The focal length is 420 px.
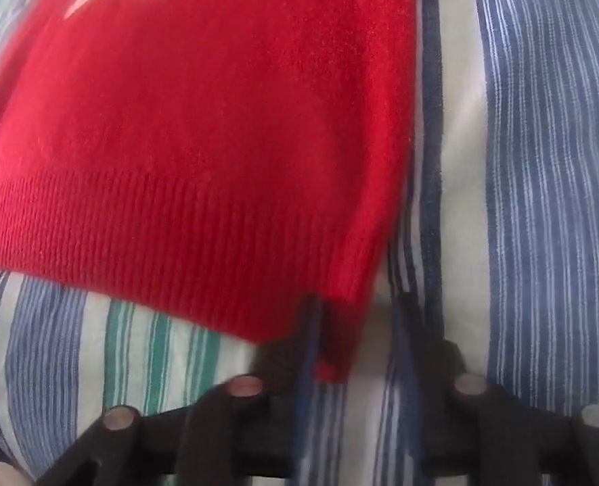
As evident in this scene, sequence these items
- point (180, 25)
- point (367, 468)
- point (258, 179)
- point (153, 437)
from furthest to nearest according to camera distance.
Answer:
point (180, 25)
point (258, 179)
point (367, 468)
point (153, 437)

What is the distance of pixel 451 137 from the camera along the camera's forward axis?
122 millimetres

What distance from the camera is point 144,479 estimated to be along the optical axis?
0.070 m

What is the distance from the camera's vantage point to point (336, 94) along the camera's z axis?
0.436ft

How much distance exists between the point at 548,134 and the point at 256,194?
95mm

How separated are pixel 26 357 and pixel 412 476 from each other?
0.582ft

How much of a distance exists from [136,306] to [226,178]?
0.062 metres

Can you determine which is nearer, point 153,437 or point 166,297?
point 153,437

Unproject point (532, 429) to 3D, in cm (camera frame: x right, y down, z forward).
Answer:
(4.2, 3.6, 6.4)

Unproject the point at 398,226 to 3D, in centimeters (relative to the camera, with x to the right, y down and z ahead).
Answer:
(2.9, -0.5, 12.1)

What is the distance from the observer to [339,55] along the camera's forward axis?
137 mm

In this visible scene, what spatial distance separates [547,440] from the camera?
0.214 ft

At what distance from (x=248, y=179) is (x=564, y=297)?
104 mm

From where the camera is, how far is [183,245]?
0.139 metres

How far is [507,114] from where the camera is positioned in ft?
0.380

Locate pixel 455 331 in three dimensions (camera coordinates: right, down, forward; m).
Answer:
(0.043, 0.026, 0.112)

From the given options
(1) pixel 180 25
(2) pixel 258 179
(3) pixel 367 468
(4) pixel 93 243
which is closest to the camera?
(3) pixel 367 468

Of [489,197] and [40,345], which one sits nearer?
[489,197]

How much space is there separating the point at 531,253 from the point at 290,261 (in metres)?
0.071

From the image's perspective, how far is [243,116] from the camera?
142mm

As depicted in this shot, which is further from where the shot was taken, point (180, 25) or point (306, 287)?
point (180, 25)

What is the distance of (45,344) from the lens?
0.166 metres

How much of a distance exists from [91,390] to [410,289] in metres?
0.133
